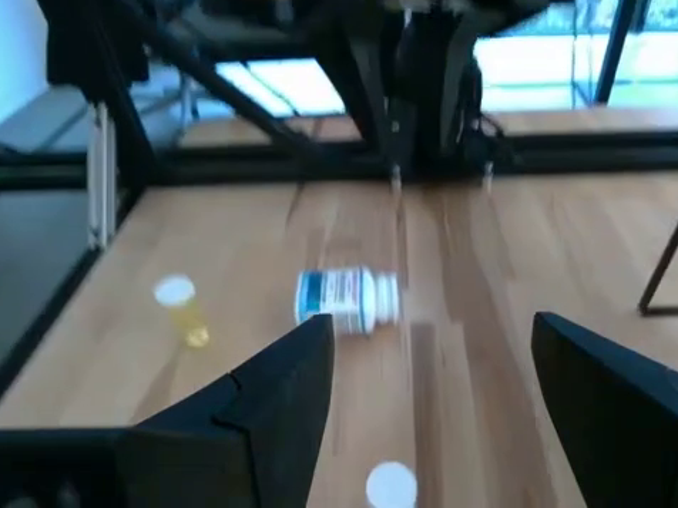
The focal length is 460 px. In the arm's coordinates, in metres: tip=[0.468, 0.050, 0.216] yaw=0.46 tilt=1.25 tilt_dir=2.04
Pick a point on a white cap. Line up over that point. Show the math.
White cap: pixel (392, 478)
Where the gripper would land: below the image
Offset right in the image ≈ -0.018 m
Offset up in the image ≈ 0.038 m
Image right, in the arm's axes = (cos(yaw), sin(yaw)) = (cos(0.46), sin(0.46)) = (0.896, 0.444)
Image up, in the arm's axes = (-sin(yaw), cos(yaw)) = (-0.444, 0.896)
Move = offset right * image right + offset up * image up = -0.018 * (0.896, 0.444) + 0.038 * (-0.444, 0.896) = (-0.033, 0.026) m
Goal = tip + move = (0.468, 0.050) + (-0.033, 0.026) = (0.435, 0.076) m
Distance to move = sqrt((-0.033)^2 + 0.026^2) = 0.042 m
Lined up before the move (within 0.02 m)? 0.042 >= 0.02, so no
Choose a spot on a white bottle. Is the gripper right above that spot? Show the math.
White bottle: pixel (348, 293)
Where the gripper would land: below the image
Offset right in the image ≈ -0.054 m
Offset up in the image ≈ 0.192 m
Image right, in the arm's axes = (cos(yaw), sin(yaw)) = (cos(0.46), sin(0.46)) = (0.896, 0.444)
Image up, in the arm's axes = (-sin(yaw), cos(yaw)) = (-0.444, 0.896)
Move = offset right * image right + offset up * image up = -0.054 * (0.896, 0.444) + 0.192 * (-0.444, 0.896) = (-0.134, 0.148) m
Goal = tip + move = (0.468, 0.050) + (-0.134, 0.148) = (0.334, 0.198) m
Distance to move = sqrt((-0.134)^2 + 0.148^2) = 0.200 m
Lined up (within 0.02 m)? 0.200 >= 0.02, so no
